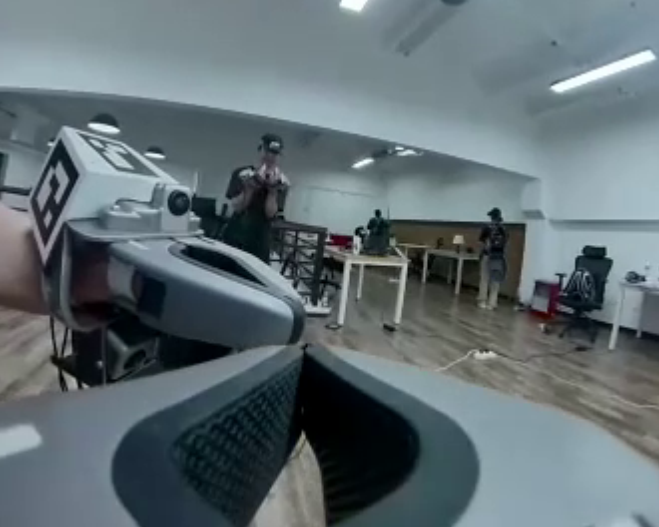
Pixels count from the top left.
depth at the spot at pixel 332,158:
510.1cm
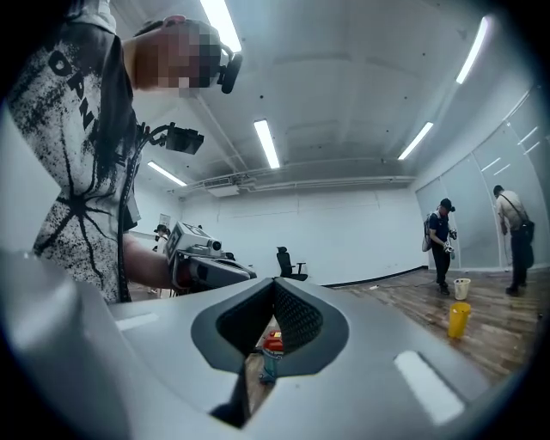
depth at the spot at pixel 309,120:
247.4cm
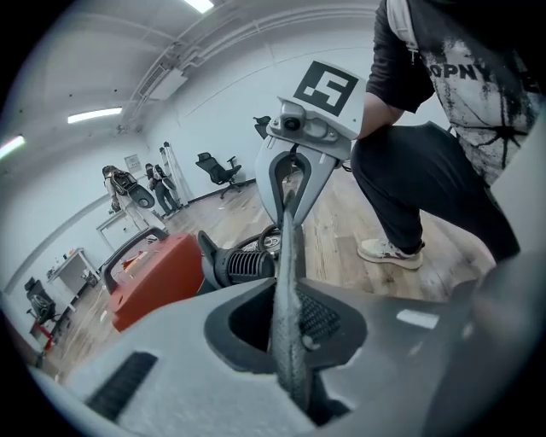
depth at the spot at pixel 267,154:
14.6cm
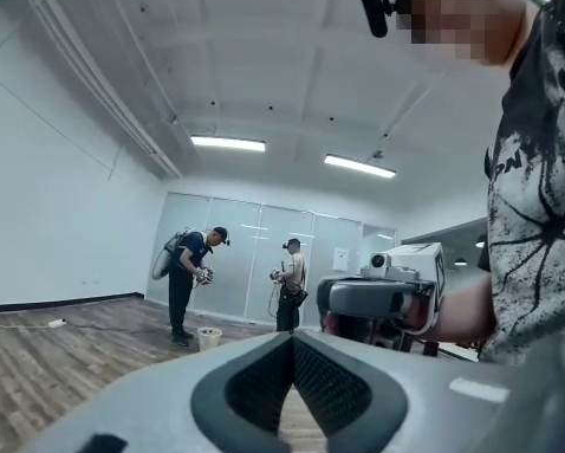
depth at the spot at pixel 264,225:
363.8cm
